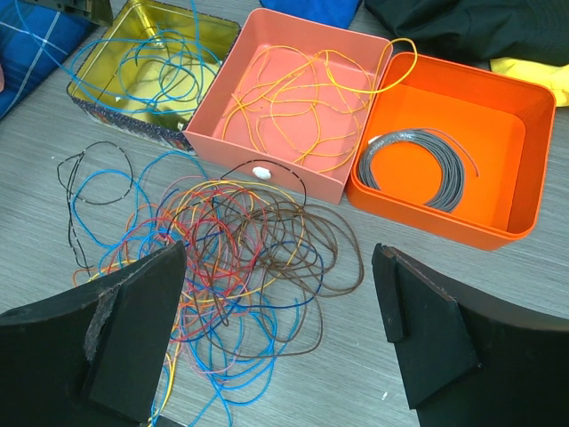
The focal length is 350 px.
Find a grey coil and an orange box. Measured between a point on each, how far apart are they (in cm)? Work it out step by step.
Grey coil: pixel (447, 197), depth ≈ 39.4 cm
Orange box: pixel (500, 116), depth ≈ 42.9 cm
Offset across the image ≈ 13.3 cm
Depth offset = 42.9 − 39.4 = 3.5 cm
Distance = √(offset across the image² + depth offset²) = √(13.3² + 3.5²) = 13.8 cm
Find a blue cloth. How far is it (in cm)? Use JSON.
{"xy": [318, 13], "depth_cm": 47.1}
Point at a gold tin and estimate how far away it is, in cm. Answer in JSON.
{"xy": [139, 20], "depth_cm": 48.0}
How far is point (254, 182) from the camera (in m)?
0.42
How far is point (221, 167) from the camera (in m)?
0.43
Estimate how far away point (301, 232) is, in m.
0.40
